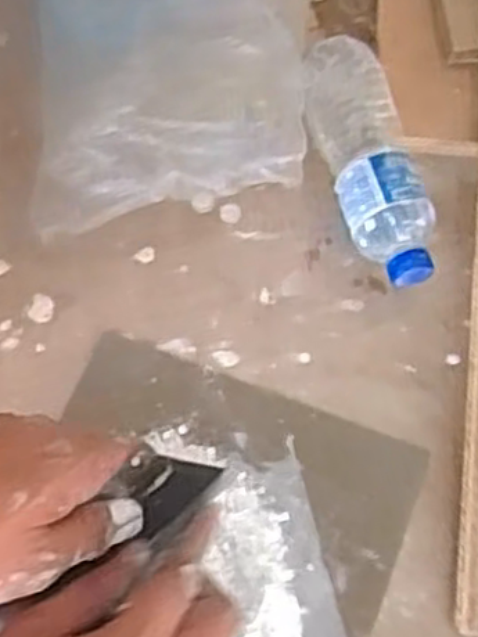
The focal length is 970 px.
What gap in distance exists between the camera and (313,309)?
27.47 inches

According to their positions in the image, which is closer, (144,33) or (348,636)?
(348,636)

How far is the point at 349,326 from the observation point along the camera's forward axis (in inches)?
27.22

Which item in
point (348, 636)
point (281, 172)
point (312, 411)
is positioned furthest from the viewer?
point (281, 172)

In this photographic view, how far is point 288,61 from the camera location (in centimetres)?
71.9

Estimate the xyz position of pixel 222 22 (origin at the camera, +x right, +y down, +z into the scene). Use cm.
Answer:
(-1.2, -21.5, 69.6)

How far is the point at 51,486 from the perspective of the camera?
396mm

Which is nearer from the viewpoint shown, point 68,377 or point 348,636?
point 348,636

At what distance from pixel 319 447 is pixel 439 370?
0.103 m

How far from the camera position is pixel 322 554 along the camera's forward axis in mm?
617

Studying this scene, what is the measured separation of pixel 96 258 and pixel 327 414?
206 millimetres

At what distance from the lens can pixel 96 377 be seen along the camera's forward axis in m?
0.673

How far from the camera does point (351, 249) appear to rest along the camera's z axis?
718 mm

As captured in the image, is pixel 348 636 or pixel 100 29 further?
pixel 100 29

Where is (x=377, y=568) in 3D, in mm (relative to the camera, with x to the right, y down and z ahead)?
(87, 156, 610)

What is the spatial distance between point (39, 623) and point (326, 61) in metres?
0.501

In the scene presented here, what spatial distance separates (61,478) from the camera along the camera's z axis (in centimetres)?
40.0

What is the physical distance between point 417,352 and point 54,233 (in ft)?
0.918

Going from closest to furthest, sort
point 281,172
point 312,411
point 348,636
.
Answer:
point 348,636 < point 312,411 < point 281,172

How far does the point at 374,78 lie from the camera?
2.377 feet

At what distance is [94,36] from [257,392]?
282 mm

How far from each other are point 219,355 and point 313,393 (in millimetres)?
71

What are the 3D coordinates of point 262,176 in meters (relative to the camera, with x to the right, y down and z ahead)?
(0.018, -0.108, 0.730)
